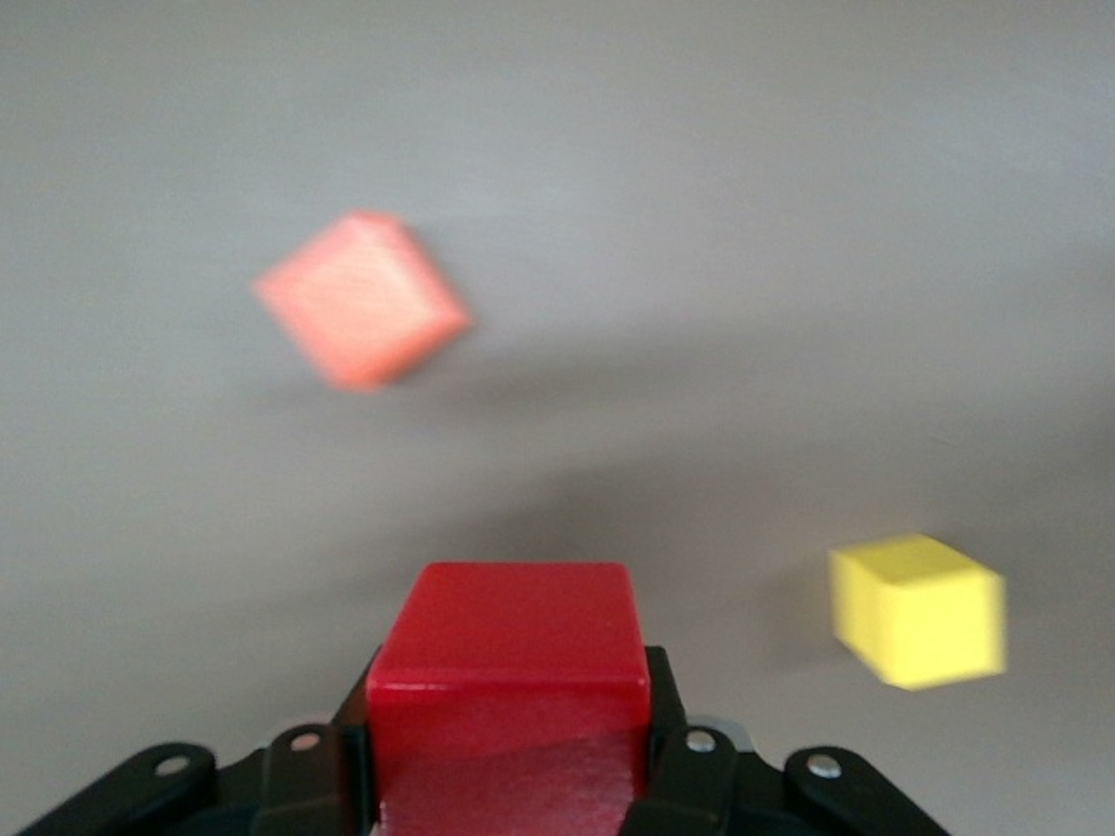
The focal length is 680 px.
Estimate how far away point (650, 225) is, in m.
0.302
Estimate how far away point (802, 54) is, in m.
0.295
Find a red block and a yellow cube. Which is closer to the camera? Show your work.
Red block: at (509, 680), depth ~ 11.7 cm
Yellow cube: at (919, 608), depth ~ 29.8 cm
Compare the depths: 11.7 < 29.8
Closer to the camera: red block
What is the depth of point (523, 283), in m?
0.301
